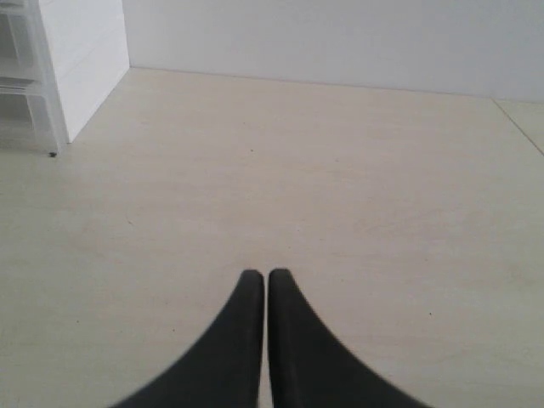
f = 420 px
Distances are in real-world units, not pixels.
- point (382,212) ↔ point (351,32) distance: 325 millimeters.
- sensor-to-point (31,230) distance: 352 millimeters.
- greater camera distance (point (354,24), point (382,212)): Point (354,24).
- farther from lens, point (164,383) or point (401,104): Point (401,104).
